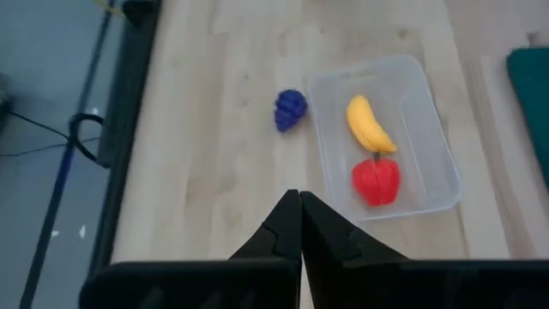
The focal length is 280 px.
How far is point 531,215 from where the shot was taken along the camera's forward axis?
32.1cm

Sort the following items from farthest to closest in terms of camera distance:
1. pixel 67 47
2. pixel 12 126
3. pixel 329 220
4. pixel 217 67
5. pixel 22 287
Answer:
pixel 67 47 → pixel 12 126 → pixel 22 287 → pixel 217 67 → pixel 329 220

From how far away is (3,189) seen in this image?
154.5 centimetres

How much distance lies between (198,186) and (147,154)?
0.11 m

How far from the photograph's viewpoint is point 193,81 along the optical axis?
0.49 metres

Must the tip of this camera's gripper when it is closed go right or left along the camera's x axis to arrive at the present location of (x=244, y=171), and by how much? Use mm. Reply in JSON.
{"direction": "left", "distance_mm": 57}

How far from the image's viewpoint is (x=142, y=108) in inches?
19.26

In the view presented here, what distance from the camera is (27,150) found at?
62.28 inches

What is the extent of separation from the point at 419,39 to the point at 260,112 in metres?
0.27

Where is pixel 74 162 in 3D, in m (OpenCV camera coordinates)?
(-1.114, 0.030, 1.513)

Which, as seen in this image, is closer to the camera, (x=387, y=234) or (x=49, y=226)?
(x=387, y=234)

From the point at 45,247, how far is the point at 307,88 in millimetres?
1631

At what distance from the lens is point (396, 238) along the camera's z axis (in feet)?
1.12

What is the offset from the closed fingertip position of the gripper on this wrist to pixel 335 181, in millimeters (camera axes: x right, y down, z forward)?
(70, 14, 271)

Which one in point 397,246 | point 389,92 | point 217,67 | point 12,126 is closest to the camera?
point 397,246

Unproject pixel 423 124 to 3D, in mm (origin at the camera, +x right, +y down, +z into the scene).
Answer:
(202, -46, 381)

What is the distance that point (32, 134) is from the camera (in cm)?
161.4

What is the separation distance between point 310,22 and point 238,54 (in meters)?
0.14

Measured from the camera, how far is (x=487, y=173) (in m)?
0.34

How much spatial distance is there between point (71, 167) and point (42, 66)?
0.81 m

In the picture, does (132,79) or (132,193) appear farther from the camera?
(132,79)

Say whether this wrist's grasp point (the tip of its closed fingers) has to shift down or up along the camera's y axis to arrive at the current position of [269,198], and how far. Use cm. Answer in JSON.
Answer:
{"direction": "down", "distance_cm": 3.9}

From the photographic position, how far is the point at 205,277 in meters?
0.04

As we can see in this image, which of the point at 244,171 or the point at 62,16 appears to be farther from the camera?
the point at 62,16

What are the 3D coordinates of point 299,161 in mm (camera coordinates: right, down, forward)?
(33, 7, 400)

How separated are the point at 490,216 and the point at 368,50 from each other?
28.5 cm

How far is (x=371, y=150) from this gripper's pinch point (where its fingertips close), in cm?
28.8
